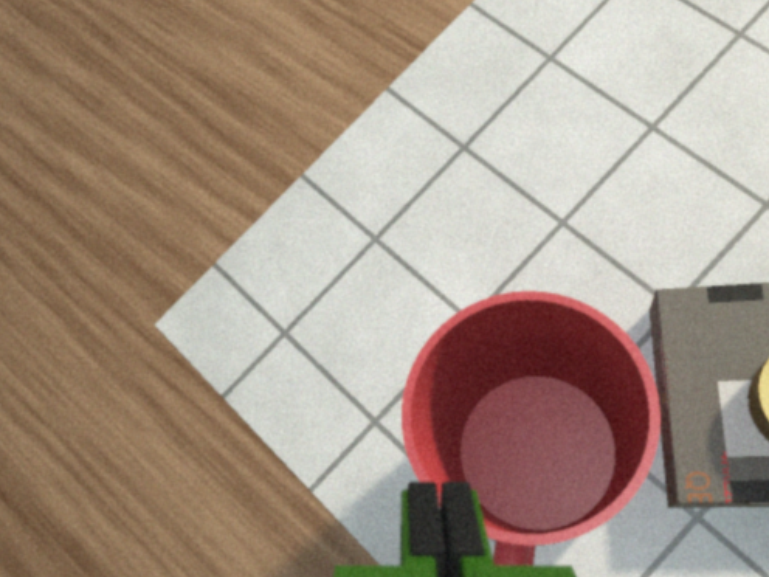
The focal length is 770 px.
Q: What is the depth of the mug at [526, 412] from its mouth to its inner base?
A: ~8.6 centimeters.
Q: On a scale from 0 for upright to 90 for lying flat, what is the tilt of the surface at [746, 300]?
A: ~90 degrees.
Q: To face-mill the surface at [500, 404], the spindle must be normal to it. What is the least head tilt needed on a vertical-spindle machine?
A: ~0 degrees.
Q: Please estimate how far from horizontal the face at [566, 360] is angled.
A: ~87 degrees.
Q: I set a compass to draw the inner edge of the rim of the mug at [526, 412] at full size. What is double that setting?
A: ~6.6 centimeters.
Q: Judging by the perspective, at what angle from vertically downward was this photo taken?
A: ~23 degrees.
